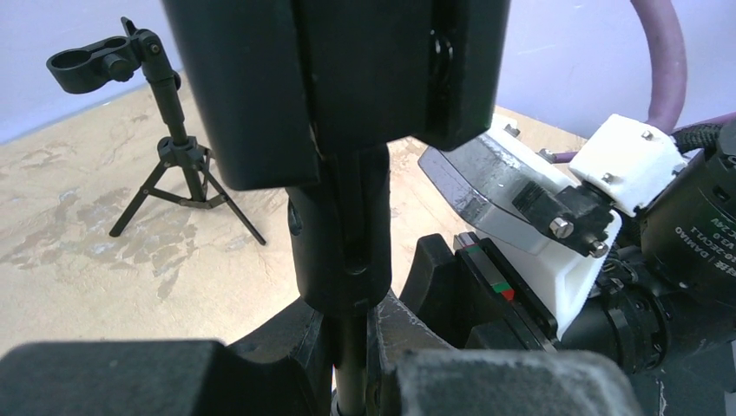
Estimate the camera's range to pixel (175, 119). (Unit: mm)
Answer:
333 mm.
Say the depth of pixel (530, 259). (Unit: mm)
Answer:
149 mm.
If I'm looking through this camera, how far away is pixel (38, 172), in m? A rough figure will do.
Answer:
0.44 m.
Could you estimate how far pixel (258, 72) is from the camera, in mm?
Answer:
48 mm.
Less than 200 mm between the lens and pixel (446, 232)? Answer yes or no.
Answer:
No.
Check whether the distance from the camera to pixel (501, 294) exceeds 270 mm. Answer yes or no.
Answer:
No.
